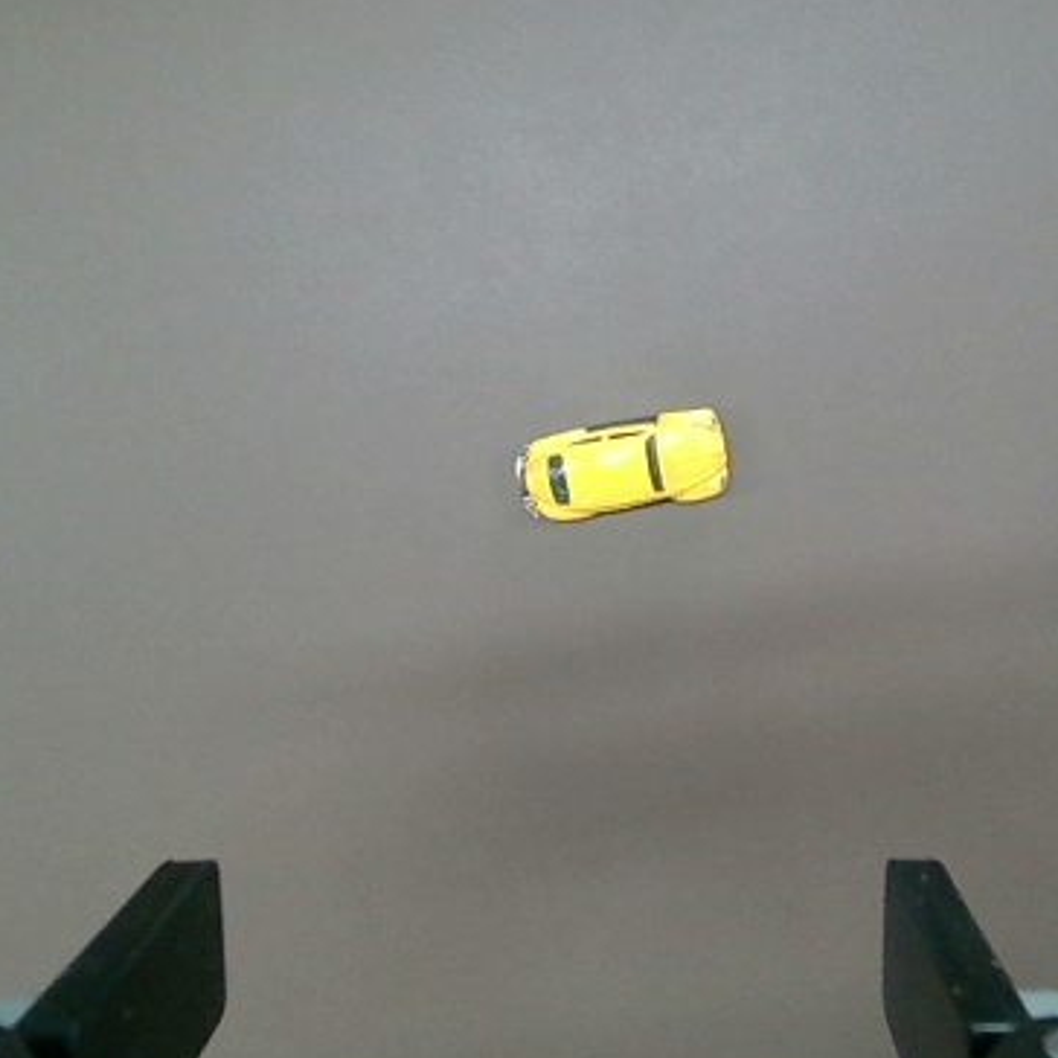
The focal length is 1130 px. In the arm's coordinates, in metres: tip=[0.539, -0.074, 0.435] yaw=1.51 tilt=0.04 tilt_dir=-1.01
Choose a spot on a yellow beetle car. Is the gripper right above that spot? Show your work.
Yellow beetle car: pixel (667, 457)
Where the gripper would land: (638, 483)
Offset right in the image: about 0.015 m
Offset up in the image: about 0.013 m
Image right, in the arm's axes = (cos(yaw), sin(yaw)) = (cos(1.51), sin(1.51)) = (0.061, 0.998)
Image up, in the arm's axes = (-sin(yaw), cos(yaw)) = (-0.998, 0.061)
Move = offset right * image right + offset up * image up = 0.015 * (0.061, 0.998) + 0.013 * (-0.998, 0.061) = (-0.012, 0.016) m
Target = tip + move = (0.539, -0.074) + (-0.012, 0.016) = (0.527, -0.058) m
Distance to move = sqrt((-0.012)^2 + 0.016^2) = 0.02000 m
Lined up (within 0.02 m)? 0.02000 >= 0.02, so no
